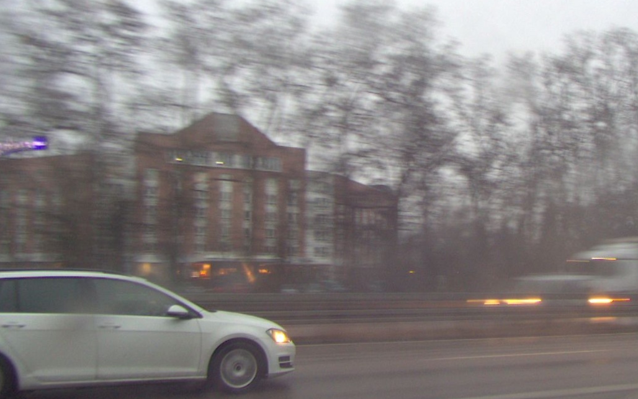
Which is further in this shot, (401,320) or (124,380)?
(401,320)

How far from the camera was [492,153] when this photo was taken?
50.0 meters

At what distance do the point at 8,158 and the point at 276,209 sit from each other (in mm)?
12874

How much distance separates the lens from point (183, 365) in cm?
729

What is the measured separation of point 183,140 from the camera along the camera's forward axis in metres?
43.6

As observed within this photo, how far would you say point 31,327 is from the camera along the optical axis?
6.83 meters

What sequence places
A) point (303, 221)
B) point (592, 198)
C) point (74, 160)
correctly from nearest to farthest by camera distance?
1. point (303, 221)
2. point (74, 160)
3. point (592, 198)

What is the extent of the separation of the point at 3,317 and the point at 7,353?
0.36 metres

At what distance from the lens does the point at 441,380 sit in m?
8.41

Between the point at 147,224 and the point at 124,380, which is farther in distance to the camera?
the point at 147,224

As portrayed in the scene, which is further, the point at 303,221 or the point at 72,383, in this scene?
the point at 303,221

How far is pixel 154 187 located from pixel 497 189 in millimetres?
19624

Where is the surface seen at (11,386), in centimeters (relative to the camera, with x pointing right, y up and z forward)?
(-314, -186, 664)

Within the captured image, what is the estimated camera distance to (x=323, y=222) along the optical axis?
3251 centimetres

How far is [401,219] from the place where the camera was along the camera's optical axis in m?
34.8

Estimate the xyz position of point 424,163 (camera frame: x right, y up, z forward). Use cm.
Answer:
(689, 228, 3951)

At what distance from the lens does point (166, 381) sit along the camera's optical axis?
24.0ft

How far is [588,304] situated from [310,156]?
1995 cm

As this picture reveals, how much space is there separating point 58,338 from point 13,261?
28946 mm

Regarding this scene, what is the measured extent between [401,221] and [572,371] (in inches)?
1027

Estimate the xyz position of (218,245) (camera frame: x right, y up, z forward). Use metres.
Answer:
(-5.35, -2.44, 34.35)

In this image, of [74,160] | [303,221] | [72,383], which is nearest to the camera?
[72,383]

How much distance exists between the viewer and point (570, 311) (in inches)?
683
